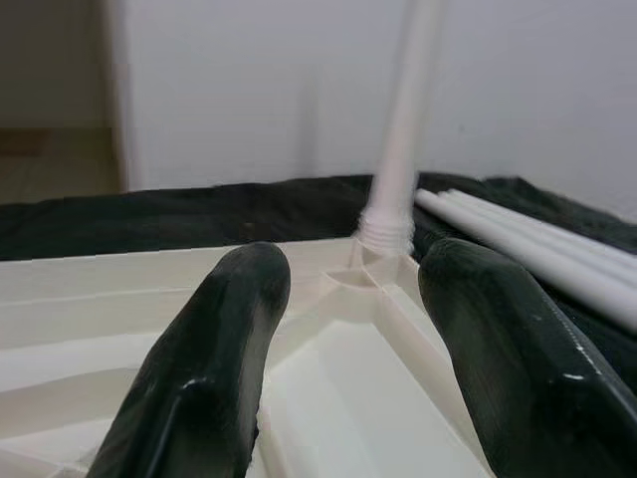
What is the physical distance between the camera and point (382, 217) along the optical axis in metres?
0.371

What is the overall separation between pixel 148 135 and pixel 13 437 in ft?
1.147

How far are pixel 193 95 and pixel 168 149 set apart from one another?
7.0 cm

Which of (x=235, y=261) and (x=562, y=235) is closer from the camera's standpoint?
(x=235, y=261)

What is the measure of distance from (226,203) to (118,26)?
0.767 ft

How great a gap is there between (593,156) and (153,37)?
0.864 m

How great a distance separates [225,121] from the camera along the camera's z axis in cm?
48.2

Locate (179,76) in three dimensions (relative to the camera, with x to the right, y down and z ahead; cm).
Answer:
(-16.3, -17.8, 44.5)

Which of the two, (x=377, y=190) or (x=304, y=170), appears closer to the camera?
(x=377, y=190)

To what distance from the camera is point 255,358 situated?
0.072m

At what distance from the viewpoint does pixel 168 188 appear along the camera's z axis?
1.653ft

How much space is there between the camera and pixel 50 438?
0.629 feet

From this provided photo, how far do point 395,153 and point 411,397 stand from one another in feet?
0.667

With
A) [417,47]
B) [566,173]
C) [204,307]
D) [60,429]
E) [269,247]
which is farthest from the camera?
[566,173]

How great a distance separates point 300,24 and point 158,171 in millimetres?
246

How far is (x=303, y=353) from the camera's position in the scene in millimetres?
283

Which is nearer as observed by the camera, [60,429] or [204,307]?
[204,307]

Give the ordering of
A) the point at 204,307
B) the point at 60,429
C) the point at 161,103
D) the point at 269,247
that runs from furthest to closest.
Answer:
the point at 161,103 > the point at 60,429 > the point at 269,247 > the point at 204,307

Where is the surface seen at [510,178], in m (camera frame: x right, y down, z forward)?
(0.359, -0.110, 0.778)

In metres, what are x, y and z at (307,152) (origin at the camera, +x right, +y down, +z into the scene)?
(-0.025, -0.111, 0.543)

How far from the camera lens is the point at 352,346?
0.296 m

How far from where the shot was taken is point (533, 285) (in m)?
0.070

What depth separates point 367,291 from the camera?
0.337 metres
